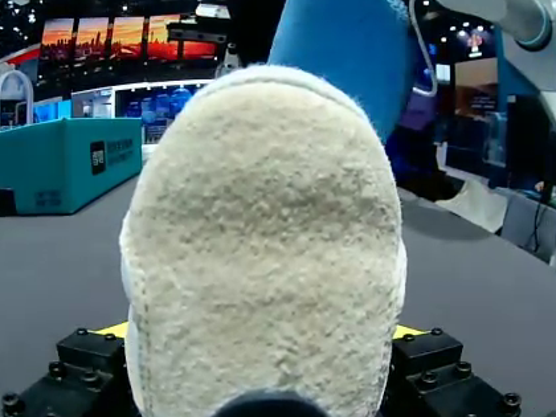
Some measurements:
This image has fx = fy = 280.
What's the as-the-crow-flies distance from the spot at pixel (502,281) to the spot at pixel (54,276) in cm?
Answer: 41.2 centimeters.
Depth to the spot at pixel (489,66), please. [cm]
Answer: 302.7 centimeters.
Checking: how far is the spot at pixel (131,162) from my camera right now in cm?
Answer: 57.6 centimeters.
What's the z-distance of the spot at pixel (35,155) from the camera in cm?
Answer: 28.7 centimeters.
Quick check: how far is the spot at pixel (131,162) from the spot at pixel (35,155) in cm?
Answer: 29.1 centimeters.
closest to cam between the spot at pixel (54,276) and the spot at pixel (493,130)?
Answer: The spot at pixel (54,276).
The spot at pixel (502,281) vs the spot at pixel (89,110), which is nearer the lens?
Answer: The spot at pixel (502,281).
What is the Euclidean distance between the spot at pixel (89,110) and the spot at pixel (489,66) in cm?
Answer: 704.5 centimeters.
